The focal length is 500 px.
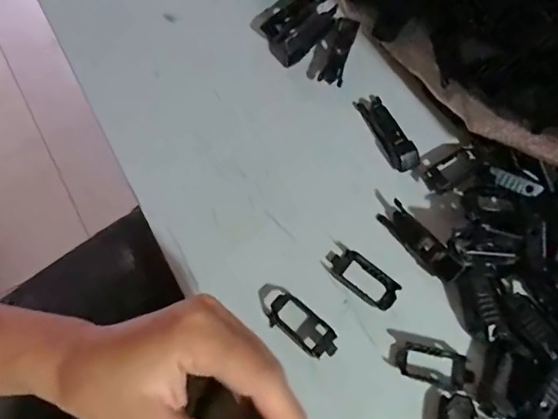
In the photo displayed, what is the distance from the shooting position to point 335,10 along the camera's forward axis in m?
0.418

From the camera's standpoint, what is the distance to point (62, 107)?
1.154 m

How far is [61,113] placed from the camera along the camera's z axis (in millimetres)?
1154

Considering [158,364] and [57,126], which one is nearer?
[158,364]

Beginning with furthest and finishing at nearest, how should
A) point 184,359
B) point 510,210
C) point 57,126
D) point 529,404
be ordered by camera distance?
point 57,126 → point 510,210 → point 529,404 → point 184,359

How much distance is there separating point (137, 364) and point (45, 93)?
1093 mm

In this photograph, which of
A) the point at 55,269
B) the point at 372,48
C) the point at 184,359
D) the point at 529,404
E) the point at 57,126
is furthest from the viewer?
the point at 57,126

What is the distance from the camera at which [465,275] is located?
0.343 m

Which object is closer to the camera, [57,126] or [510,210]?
[510,210]

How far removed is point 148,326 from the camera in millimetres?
225

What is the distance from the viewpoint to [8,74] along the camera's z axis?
1161 millimetres

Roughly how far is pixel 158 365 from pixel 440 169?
0.874 ft

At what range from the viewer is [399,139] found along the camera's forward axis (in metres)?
0.382

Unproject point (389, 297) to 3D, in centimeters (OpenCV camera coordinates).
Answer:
(7.7, 6.1, 34.3)

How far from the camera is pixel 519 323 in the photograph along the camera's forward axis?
0.330m

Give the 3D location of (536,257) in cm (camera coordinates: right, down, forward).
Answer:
(17.7, 3.3, 34.2)

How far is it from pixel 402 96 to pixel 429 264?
0.464ft

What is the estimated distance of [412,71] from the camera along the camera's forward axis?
40.4cm

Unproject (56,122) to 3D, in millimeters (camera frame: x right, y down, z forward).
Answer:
(-512, -199, 1145)

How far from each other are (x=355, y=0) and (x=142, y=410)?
1.197ft

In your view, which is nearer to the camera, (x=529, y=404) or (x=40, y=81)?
(x=529, y=404)

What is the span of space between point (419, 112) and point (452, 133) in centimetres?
3.2
